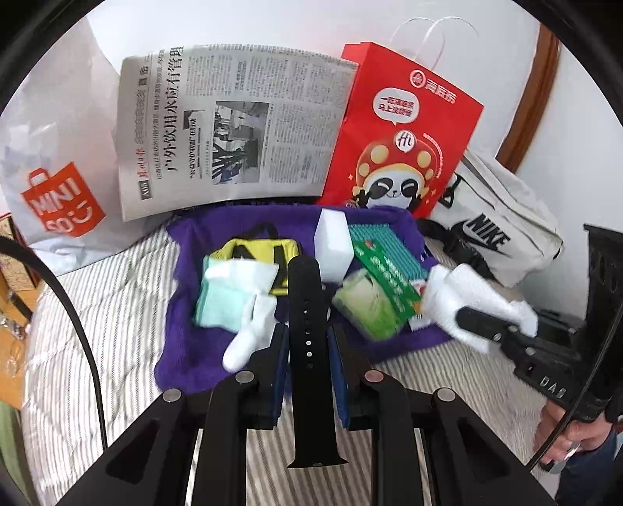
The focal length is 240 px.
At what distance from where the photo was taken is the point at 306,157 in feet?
0.926

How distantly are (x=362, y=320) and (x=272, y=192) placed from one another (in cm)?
19.6

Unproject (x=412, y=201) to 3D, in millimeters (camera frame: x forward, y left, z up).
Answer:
(375, -182, 118)

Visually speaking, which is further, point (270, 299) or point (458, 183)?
point (458, 183)

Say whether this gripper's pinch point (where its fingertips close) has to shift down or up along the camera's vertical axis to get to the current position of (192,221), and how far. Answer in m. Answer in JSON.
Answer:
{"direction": "up", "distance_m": 0.092}

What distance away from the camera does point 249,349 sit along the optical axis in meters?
0.171

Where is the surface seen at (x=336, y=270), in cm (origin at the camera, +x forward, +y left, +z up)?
(26.0, -3.1, -0.1)

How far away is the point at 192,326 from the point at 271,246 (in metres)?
0.126

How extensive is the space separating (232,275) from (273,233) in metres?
0.077

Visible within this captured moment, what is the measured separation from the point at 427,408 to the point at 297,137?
0.290 m

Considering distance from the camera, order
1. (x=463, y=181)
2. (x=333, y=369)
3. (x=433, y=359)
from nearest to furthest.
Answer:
(x=333, y=369) → (x=433, y=359) → (x=463, y=181)

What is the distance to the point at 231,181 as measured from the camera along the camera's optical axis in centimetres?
27.0

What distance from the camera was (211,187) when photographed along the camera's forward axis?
0.856ft

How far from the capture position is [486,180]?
1.068ft

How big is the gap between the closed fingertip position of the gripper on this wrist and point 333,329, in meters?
0.022

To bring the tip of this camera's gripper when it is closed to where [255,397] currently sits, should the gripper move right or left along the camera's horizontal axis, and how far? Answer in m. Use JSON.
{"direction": "left", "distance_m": 0.018}

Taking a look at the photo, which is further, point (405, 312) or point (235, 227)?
point (235, 227)

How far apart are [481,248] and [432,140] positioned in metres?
0.225

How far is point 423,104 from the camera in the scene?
244 mm

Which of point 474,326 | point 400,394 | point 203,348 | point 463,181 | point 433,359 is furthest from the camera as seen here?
point 463,181

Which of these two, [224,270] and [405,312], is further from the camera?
[405,312]

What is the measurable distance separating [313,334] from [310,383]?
0.026m

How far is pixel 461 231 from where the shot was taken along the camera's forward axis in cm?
37.9

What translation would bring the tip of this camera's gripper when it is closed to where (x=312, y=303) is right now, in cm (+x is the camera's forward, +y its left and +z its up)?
(0.3, -0.3, 1.6)

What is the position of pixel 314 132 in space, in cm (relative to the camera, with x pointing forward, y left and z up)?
(25.8, -0.8, 16.8)

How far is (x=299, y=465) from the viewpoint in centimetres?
8.2

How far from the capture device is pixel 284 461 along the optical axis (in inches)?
6.06
